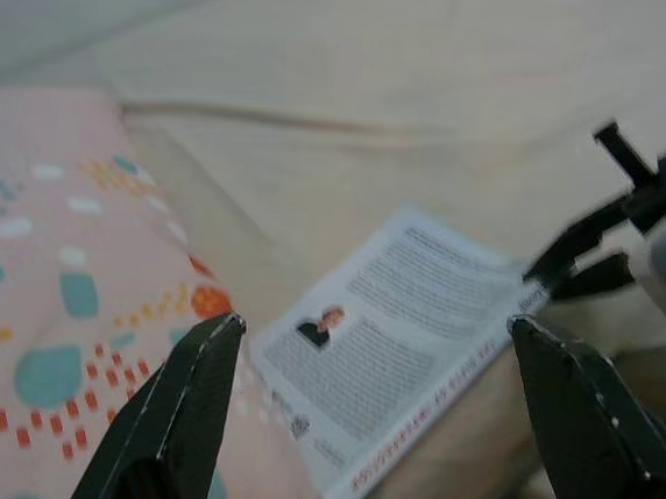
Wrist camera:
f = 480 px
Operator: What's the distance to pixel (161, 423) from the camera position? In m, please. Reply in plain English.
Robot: Roughly 0.07 m.
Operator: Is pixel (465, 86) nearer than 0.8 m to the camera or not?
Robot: Yes
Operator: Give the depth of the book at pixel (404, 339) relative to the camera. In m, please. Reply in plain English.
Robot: About 0.32 m.
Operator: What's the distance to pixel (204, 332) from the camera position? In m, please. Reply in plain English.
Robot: Maybe 0.10 m.
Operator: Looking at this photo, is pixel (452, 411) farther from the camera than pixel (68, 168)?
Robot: No
